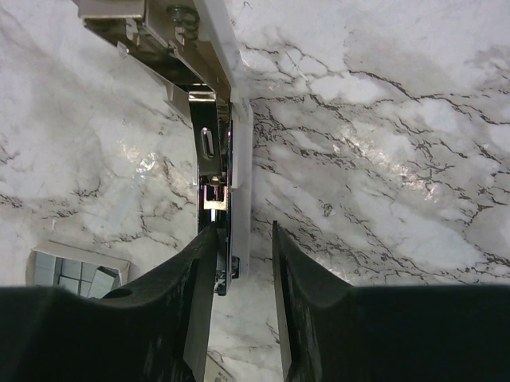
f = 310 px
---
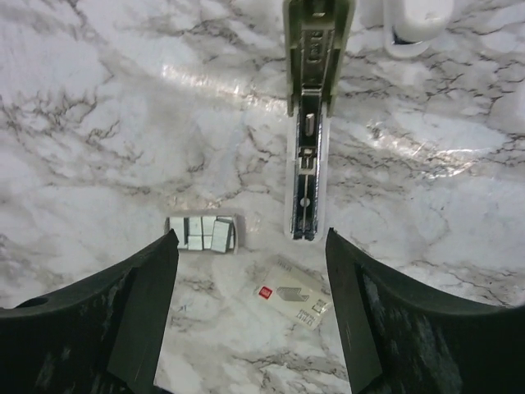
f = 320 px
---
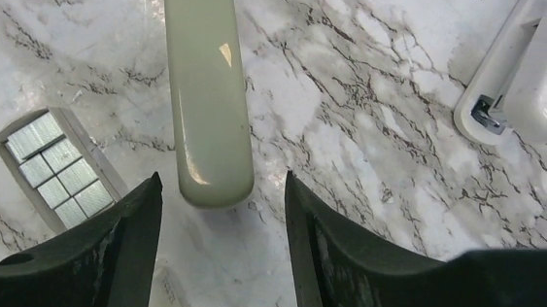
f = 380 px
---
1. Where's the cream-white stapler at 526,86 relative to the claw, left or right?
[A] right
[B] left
A
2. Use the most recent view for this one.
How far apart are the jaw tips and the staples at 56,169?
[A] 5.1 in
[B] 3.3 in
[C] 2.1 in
B
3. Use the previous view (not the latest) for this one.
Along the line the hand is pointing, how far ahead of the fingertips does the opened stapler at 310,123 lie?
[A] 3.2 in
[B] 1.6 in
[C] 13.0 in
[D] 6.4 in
A
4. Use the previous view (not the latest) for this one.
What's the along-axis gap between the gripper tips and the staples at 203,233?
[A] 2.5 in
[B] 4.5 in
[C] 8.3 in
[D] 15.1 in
A
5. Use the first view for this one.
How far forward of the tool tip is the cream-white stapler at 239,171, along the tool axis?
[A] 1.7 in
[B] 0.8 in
B
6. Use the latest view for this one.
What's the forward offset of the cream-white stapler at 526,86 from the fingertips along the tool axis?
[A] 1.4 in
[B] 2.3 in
A
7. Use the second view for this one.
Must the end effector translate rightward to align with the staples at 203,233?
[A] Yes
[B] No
B
